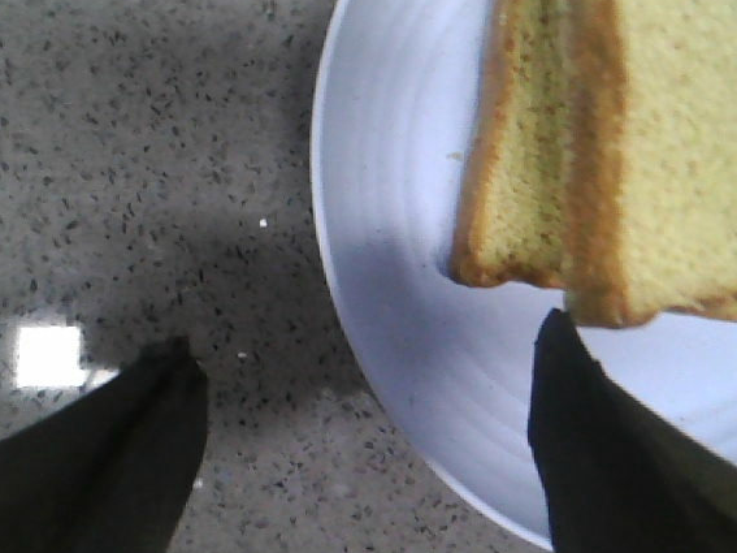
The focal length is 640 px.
more distant of the point at (x=147, y=440) / the point at (x=207, y=293): point at (x=207, y=293)
the point at (x=160, y=423) or the point at (x=397, y=392) in front: point at (x=160, y=423)
point-to-point distance the point at (x=160, y=423)–the point at (x=147, y=440) (mm): 4
